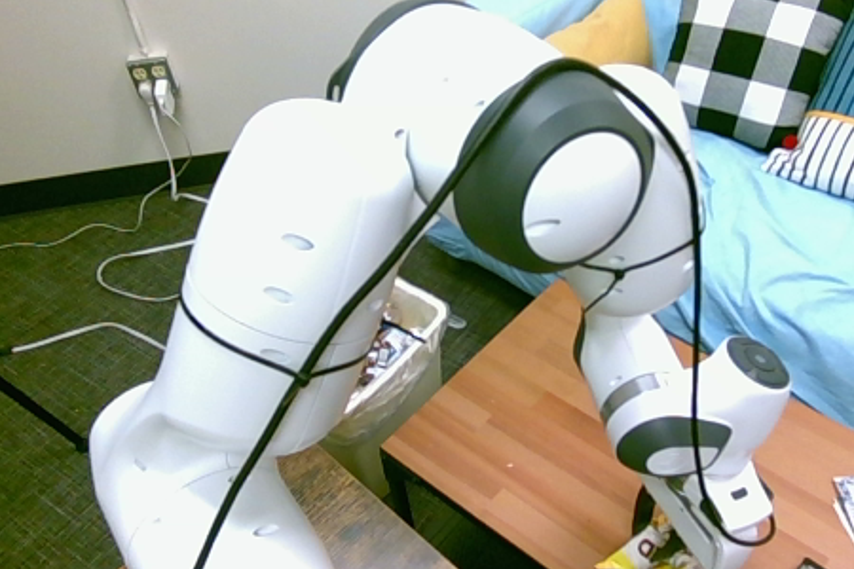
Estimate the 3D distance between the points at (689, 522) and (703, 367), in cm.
21.9
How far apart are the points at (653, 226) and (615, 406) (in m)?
0.273
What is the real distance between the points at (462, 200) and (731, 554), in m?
0.561
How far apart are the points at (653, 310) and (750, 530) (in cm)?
35.3
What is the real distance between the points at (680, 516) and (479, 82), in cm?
61.4
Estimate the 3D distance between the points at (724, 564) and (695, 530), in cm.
5.0
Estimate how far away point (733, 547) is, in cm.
75.9
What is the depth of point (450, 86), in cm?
37.5
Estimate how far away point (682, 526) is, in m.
0.831
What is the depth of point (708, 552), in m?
0.796
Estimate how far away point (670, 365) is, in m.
0.717
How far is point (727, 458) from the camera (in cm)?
74.1
